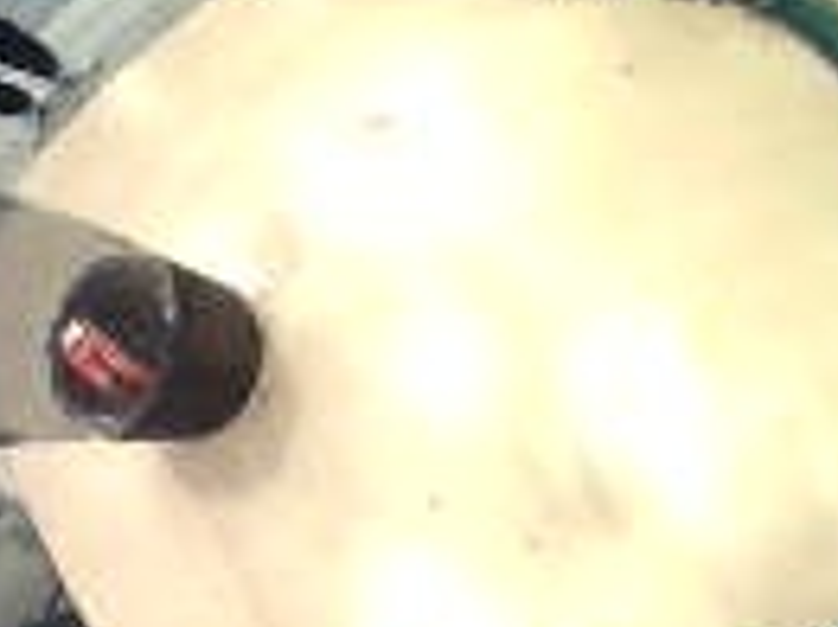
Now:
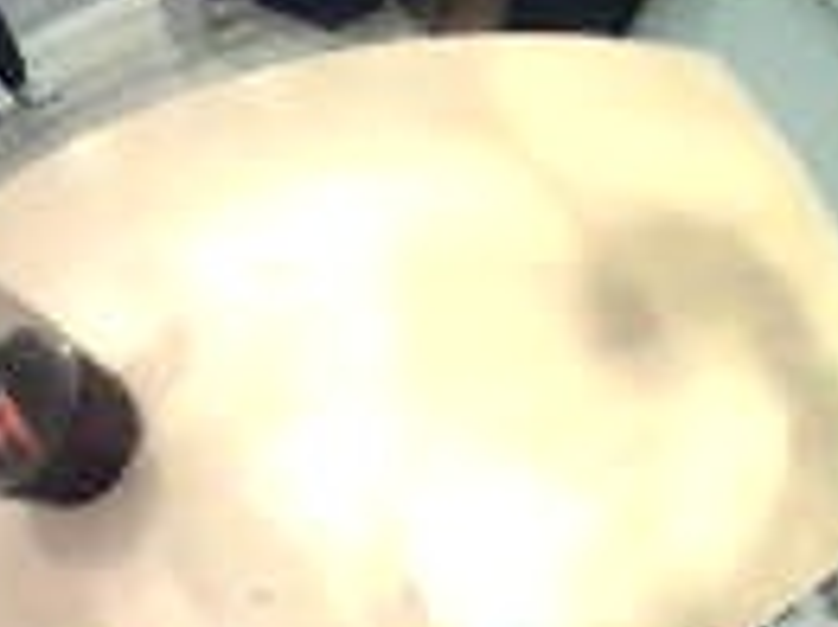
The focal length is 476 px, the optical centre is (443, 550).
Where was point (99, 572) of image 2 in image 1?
[246, 497]
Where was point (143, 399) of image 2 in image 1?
[256, 303]
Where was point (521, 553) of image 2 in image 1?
[733, 418]
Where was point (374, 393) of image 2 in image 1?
[526, 241]
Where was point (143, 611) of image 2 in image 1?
[301, 530]
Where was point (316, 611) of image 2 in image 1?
[494, 509]
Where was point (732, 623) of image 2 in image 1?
out of view
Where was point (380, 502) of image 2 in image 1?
[555, 371]
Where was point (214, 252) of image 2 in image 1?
[301, 128]
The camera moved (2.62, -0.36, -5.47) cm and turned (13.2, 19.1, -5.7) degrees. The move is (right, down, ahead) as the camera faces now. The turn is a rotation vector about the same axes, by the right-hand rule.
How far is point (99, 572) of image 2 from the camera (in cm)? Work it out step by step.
Same point in image 1: (246, 497)
Lens distortion: too large to triangulate
Depth by eye ≈ 32.6 cm
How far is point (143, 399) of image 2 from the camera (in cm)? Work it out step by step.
Same point in image 1: (256, 303)
Lens distortion: too large to triangulate
Depth by eye ≈ 33.4 cm
